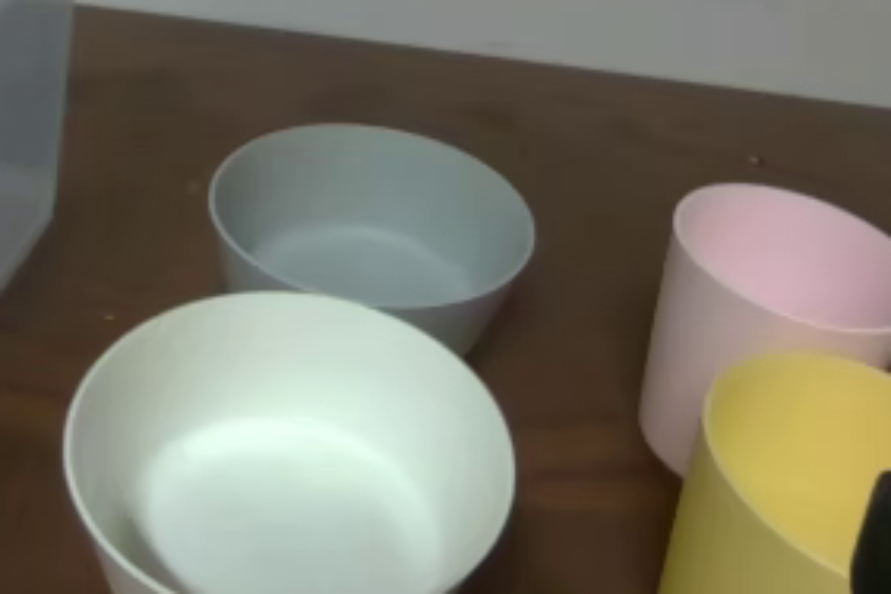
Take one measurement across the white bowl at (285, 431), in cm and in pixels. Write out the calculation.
Actual size ≈ 11.6 cm
Edges: (67, 472), (513, 472)
Size in pixels = 513 − 67 = 446 px
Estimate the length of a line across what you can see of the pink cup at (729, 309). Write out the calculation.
Actual size ≈ 8.4 cm
Edges: (647, 354), (875, 231)
Size in pixels = √((875 − 647)² + (354 − 231)²) = 259 px
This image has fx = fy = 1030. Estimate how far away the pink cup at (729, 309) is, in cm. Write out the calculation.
Depth = focal length × actual size / size in pixels = 1030 × 8.4 / 259 = 33.4 cm
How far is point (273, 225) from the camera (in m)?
0.411
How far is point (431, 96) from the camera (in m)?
0.561
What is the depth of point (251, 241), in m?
0.400
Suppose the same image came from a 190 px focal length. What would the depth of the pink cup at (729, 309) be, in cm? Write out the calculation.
Depth = focal length × actual size / size in pixels = 190 × 8.4 / 259 = 6.2 cm
